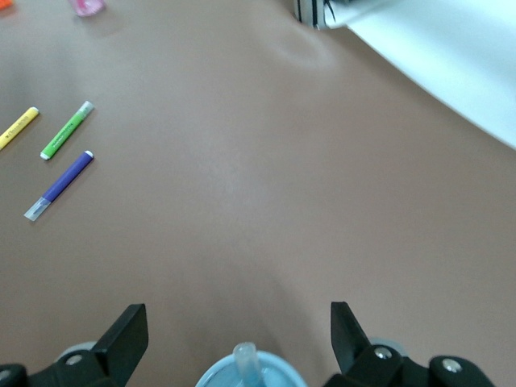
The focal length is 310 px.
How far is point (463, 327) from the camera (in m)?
0.28
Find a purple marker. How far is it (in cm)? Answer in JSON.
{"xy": [85, 159], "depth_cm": 49.4}
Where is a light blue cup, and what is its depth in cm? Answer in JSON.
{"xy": [246, 368], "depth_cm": 22.1}
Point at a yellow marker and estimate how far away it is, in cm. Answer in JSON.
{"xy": [33, 112], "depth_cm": 59.2}
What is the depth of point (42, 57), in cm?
72.5
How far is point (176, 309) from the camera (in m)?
0.34
